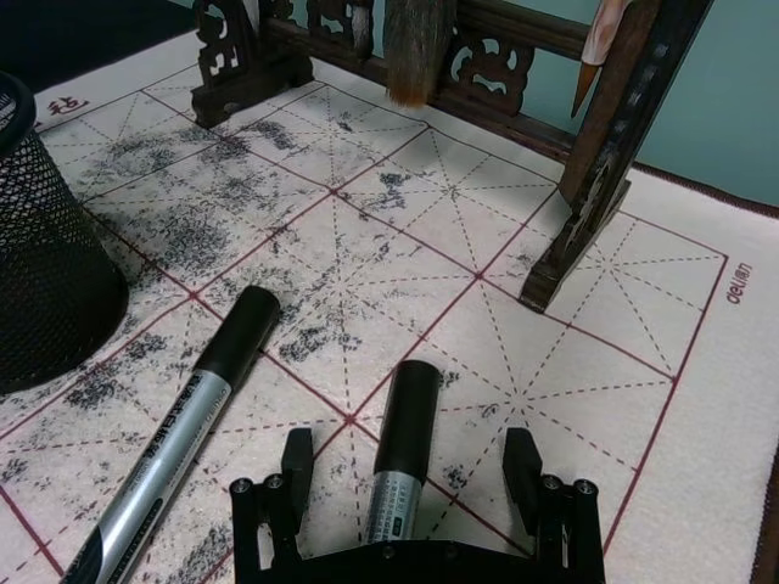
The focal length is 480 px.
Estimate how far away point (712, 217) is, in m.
0.280
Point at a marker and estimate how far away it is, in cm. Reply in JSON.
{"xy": [104, 560], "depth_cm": 14.5}
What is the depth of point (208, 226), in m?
0.262
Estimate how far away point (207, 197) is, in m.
0.278
